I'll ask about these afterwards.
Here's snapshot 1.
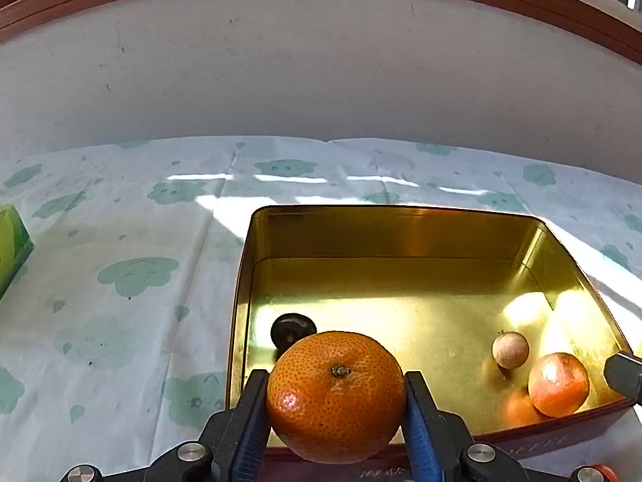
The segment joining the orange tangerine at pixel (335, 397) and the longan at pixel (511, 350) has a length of 6.5 inches.
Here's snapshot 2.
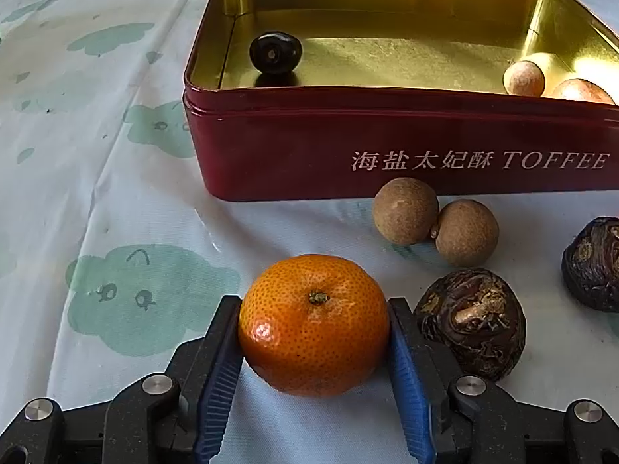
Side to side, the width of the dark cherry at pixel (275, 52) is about 1.1 inches.
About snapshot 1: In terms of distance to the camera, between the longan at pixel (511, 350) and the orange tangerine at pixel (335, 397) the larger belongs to the longan.
